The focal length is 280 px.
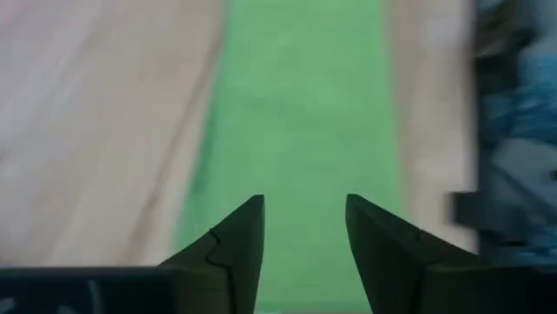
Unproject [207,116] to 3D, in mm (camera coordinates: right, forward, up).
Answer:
(-56, 228, 33)

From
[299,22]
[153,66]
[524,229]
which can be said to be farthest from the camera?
[299,22]

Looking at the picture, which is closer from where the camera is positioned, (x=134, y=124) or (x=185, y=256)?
(x=185, y=256)

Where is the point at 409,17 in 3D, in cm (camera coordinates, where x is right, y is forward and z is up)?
(13.0, 28.0, 13.8)

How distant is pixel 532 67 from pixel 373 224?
0.771ft

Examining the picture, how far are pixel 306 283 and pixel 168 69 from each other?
0.202 metres

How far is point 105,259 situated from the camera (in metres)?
0.184

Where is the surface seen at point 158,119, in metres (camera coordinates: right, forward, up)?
(-0.095, 0.225, 0.029)

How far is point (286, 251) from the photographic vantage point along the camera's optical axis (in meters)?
0.192

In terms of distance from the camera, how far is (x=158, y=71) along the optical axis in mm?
242

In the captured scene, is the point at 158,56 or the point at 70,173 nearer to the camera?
the point at 70,173

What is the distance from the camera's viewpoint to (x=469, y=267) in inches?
2.17

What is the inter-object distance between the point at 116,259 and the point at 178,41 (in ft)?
0.607

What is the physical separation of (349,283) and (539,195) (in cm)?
16.5

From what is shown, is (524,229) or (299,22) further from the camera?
(299,22)

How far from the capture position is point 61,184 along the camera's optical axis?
0.202 meters

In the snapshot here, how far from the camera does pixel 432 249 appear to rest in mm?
64

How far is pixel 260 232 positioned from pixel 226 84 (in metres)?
0.176

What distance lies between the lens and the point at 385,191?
0.211 metres

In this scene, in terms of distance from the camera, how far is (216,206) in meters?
0.201

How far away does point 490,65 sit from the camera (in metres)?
0.234

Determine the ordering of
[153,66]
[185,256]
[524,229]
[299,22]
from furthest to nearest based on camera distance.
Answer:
[299,22]
[153,66]
[524,229]
[185,256]

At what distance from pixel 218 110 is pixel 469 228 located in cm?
20.8
